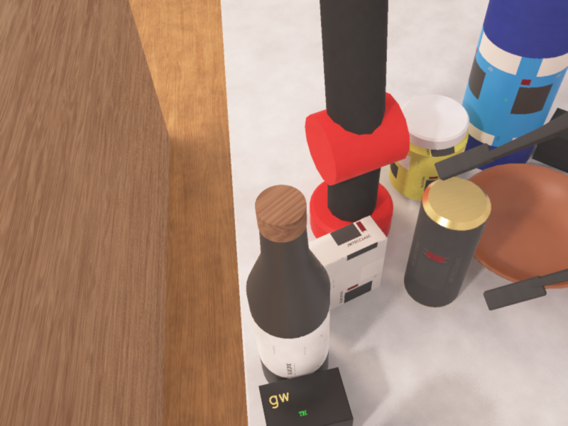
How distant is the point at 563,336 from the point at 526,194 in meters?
0.157

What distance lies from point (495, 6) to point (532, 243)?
0.233 meters

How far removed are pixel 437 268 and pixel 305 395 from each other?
153 mm

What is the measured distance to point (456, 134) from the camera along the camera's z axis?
1.769ft

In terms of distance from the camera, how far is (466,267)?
0.484m

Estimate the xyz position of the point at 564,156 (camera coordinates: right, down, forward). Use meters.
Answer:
(0.305, -0.061, 0.614)

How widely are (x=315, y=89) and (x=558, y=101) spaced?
30.1 centimetres

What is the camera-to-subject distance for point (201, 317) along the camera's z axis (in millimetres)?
1373

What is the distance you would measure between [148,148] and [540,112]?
1.032 metres

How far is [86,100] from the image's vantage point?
94.6 cm

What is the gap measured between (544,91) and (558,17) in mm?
84

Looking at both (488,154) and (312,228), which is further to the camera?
(312,228)

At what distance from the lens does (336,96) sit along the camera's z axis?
44.6cm

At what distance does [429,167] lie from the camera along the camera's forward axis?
56.3 cm

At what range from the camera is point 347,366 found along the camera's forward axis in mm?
505

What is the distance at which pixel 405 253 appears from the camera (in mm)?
574

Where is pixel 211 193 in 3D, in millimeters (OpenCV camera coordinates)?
(-208, -56, 1610)

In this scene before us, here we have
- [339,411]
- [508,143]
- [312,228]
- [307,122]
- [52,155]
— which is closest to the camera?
[508,143]

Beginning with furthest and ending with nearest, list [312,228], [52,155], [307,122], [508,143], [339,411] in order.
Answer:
1. [52,155]
2. [312,228]
3. [307,122]
4. [339,411]
5. [508,143]

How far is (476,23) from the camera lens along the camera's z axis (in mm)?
800

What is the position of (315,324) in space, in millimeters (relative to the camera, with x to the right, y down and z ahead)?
(22, 78, 396)

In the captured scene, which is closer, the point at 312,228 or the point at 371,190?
the point at 371,190
